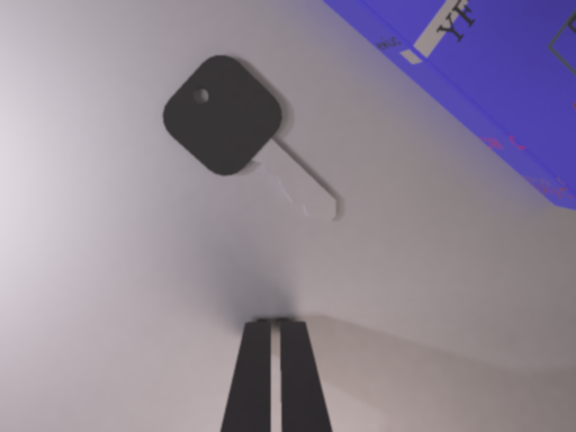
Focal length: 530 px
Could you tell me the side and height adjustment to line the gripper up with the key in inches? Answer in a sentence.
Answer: 0.3 in to the left and 2.1 in up should do it.
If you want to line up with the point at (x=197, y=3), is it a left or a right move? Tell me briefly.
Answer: The point at (x=197, y=3)? left.
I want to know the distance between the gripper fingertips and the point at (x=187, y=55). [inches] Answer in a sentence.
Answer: It's 3.1 in.
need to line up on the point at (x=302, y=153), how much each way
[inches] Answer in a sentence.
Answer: Jog 0.3 in to the right and 1.8 in up.
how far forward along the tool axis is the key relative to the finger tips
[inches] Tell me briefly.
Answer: 0.5 in more.
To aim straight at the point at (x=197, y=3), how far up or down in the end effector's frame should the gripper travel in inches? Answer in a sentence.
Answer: Offset is 3.3 in up.
